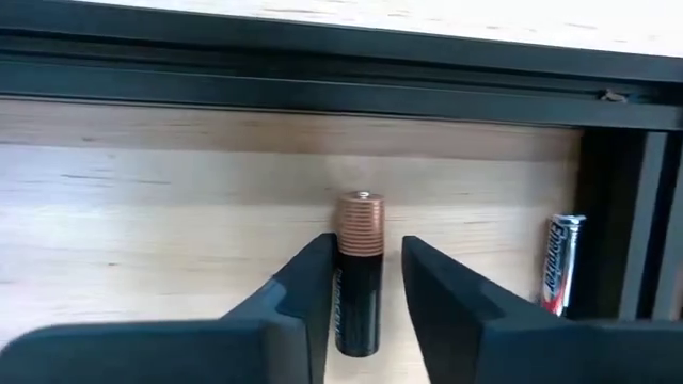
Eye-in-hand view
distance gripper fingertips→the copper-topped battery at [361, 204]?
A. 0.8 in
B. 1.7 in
A. 0.8 in
